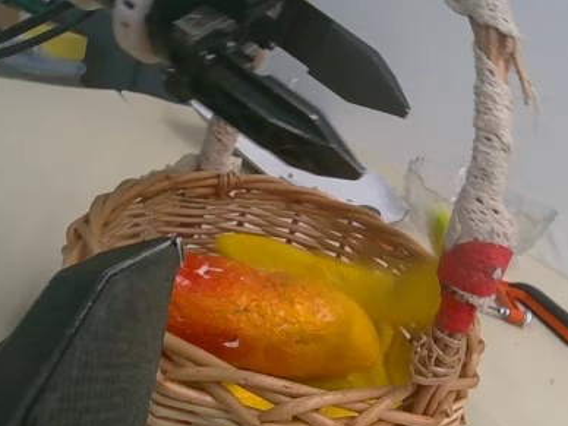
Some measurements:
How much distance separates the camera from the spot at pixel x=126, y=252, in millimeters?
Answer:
86
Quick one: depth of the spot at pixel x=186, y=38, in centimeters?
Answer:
20.7
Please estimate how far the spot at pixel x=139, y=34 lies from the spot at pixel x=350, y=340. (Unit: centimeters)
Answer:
16.5
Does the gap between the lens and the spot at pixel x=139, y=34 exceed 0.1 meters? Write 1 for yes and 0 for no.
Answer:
1
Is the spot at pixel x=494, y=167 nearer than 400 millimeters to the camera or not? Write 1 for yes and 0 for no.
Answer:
1
